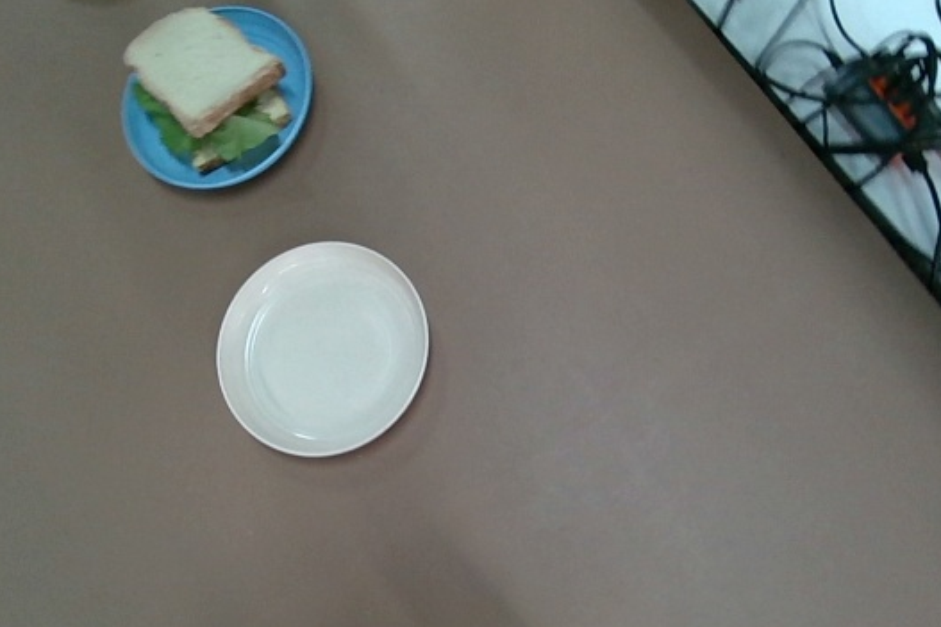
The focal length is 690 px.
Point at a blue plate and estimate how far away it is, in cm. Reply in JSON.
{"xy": [265, 31], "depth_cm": 69.8}
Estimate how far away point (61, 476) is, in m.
0.66
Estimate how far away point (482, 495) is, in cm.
59.9
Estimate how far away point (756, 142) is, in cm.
62.1
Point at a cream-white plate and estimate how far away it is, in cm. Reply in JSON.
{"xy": [324, 333], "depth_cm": 64.1}
